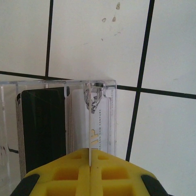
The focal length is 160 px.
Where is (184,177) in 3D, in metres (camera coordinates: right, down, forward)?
(0.081, 0.074, 0.156)

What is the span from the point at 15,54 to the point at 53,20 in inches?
2.42

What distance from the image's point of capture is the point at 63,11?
16.4 cm

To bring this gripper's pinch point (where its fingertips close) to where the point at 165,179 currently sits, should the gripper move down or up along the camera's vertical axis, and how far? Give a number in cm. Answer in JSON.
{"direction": "down", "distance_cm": 4.4}

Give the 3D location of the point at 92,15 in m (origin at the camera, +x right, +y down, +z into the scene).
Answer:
(-0.005, -0.081, 0.158)

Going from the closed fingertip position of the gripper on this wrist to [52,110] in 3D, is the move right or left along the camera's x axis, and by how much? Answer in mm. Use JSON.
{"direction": "left", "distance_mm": 28}

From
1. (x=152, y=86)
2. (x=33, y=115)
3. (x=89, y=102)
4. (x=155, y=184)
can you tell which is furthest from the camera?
(x=152, y=86)

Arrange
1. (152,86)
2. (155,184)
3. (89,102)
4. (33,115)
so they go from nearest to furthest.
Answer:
(155,184) → (33,115) → (89,102) → (152,86)

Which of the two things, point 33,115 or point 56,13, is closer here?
point 33,115

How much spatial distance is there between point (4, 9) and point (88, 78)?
13.1 cm

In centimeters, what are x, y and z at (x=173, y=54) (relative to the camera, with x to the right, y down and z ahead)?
(6.6, -3.8, 14.6)

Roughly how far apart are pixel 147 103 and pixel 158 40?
0.187 feet

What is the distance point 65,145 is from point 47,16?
136 millimetres

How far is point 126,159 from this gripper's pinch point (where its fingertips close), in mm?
86

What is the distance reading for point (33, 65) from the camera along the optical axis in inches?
7.08

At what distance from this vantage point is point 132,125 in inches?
6.36

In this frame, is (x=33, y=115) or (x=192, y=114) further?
(x=192, y=114)

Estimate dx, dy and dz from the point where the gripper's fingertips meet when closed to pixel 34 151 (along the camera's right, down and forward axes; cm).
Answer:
(-3.7, 0.2, 1.3)

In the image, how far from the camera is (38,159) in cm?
10.8

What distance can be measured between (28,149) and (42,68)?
0.101 meters

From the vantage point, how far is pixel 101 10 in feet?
0.510

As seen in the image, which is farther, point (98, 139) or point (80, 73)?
point (80, 73)

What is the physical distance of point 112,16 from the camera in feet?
0.505

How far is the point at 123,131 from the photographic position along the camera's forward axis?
165 millimetres

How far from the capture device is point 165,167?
0.159 m

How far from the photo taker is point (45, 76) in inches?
7.00

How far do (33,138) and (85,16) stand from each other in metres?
0.125
